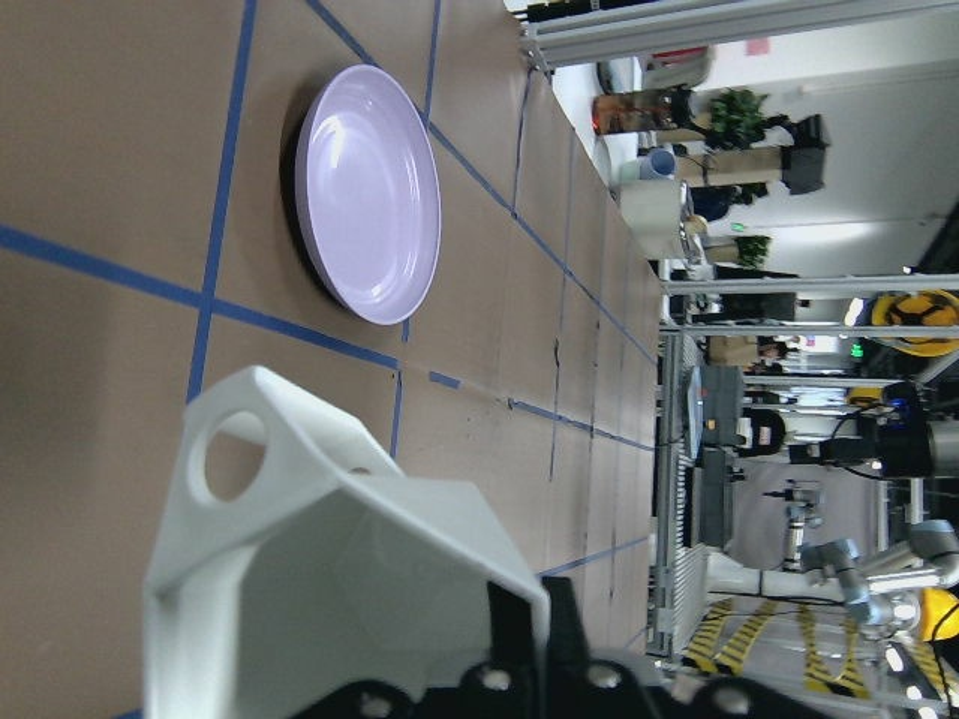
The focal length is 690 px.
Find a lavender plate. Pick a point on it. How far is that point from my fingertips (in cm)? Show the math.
Where the fingertips would meet: pixel (537, 610), depth ≈ 16.0 cm
Lavender plate: pixel (367, 187), depth ≈ 56.8 cm
Ahead = object depth - fingertip depth = 56.8 - 16.0 = 40.8 cm
Right of the fingertips ≈ -10.9 cm
Down from the fingertips ≈ -19.8 cm
Distance = √(ahead² + right² + down²) = √(40.8² + (-10.9)² + (-19.8)²) = 46.6 cm
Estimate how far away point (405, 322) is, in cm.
64.0
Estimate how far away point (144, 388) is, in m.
0.377
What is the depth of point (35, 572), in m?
0.322
